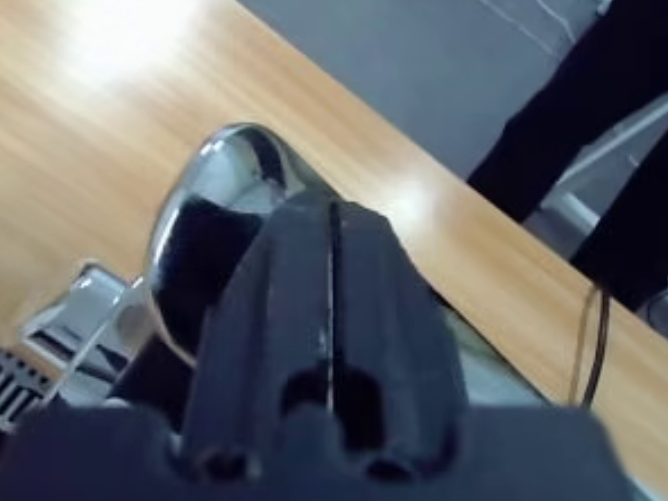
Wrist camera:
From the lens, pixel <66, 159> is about three hundred sixty-eight millimetres away.
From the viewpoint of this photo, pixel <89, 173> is three hundred seventy-one millimetres away.
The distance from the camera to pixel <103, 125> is three hundred eighty-nine millimetres.
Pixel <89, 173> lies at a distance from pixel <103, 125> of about thirty-five millimetres.
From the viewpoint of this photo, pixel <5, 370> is two hundred eighty millimetres away.
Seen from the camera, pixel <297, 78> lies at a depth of four hundred ninety-five millimetres.
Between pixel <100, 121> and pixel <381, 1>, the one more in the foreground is pixel <100, 121>.
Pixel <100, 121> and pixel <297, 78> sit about one hundred sixty millimetres from each other.
